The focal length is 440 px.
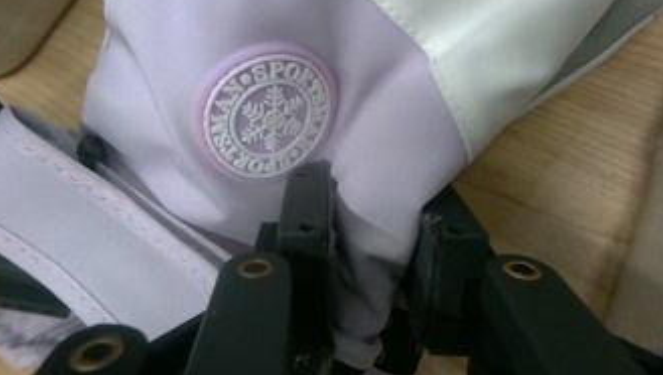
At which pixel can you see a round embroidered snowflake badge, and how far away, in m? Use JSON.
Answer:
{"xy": [267, 115], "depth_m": 0.083}

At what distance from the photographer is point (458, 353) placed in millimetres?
83

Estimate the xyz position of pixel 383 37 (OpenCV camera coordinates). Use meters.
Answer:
(0.009, -0.026, 0.076)

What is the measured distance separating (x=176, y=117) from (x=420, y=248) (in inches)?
2.06

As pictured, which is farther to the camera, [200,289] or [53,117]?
[53,117]

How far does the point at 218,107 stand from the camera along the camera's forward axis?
81 millimetres

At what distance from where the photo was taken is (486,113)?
0.078 metres

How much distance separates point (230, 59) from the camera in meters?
0.077

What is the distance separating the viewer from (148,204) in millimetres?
91

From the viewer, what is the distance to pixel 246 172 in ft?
0.287

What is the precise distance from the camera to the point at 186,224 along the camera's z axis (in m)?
0.091

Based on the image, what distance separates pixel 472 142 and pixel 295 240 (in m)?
0.036

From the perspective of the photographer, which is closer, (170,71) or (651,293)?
(170,71)

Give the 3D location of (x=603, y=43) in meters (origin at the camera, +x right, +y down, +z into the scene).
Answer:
(0.074, -0.039, 0.120)

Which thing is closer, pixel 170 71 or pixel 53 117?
pixel 170 71

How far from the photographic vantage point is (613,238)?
117 millimetres

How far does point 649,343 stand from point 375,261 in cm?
7.6

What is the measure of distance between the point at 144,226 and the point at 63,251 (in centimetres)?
1.7
